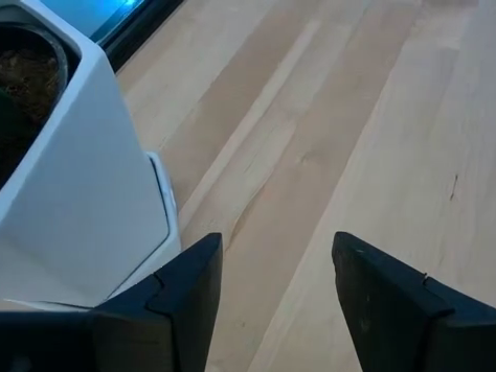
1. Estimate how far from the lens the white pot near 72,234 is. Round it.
Roughly 14 centimetres
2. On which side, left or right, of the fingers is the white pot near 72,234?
Left
